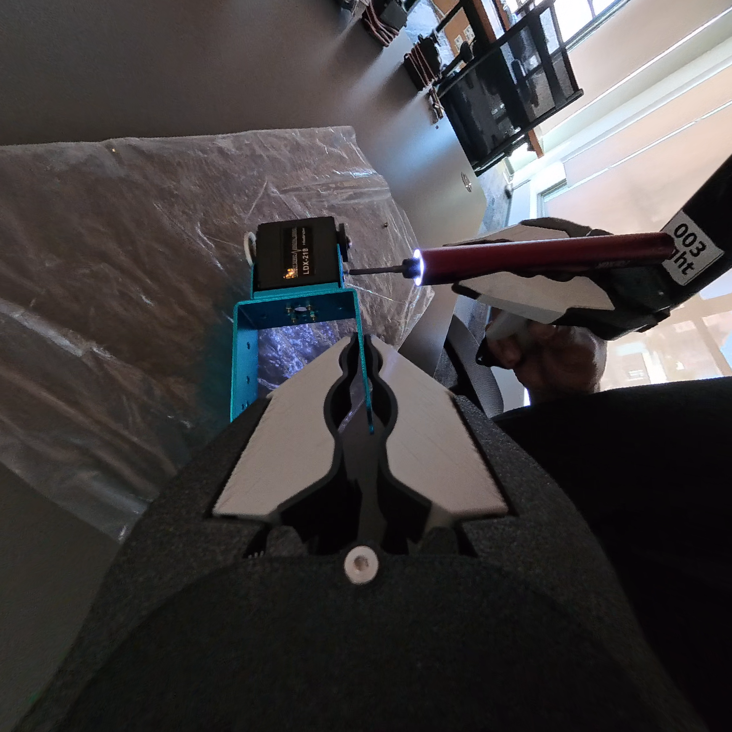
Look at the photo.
How do the screwdriver near (535, 257) and the surface at (714, 56) compare, which is closer to the camera?

screwdriver near (535, 257)

How far into the scene is the blue metal U-bracket near (245, 357), counting from the camera, in m? Just the number.

0.14

Is the black servo near (295, 255) less than 0.22 m out from the lens?

Yes.

Can you see whether the surface at (712, 145) or the surface at (602, 79) is farther from the camera?

surface at (602, 79)

Which is nearest the camera out of the surface at (728, 328) and the surface at (604, 133)?

surface at (728, 328)

From the camera's viewpoint, is the surface at (657, 136) closer in than the surface at (701, 143)?

No.

